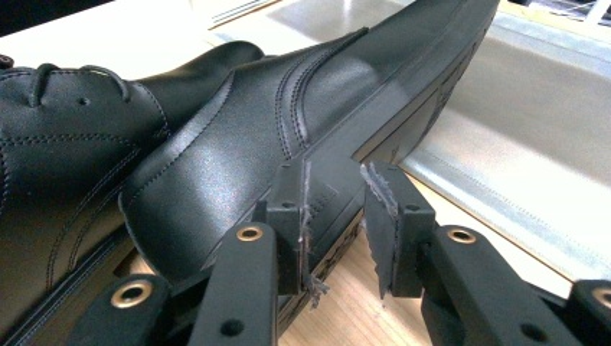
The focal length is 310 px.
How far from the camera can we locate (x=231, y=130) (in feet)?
0.523

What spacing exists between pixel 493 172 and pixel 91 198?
0.826 ft

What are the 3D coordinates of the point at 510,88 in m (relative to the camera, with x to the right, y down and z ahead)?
(0.188, -0.077, 0.284)

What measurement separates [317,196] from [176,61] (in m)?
0.299

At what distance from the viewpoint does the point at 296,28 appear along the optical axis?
1.211ft

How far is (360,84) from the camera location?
0.518 ft

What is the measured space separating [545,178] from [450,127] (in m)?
0.075

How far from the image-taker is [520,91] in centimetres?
28.1

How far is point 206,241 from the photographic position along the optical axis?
0.129m

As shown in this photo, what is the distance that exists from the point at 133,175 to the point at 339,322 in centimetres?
13.3

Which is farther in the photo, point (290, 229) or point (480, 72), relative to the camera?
point (480, 72)

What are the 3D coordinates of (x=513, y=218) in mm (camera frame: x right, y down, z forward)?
(135, 30, 201)

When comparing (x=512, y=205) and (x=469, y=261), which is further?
(x=512, y=205)

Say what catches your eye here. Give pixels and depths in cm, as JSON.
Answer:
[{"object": "sole", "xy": [404, 94], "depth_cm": 15.3}]

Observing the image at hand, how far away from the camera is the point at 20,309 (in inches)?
5.45

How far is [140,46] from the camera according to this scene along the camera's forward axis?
0.359m

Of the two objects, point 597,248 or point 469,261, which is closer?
point 469,261

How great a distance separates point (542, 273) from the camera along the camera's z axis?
0.590ft
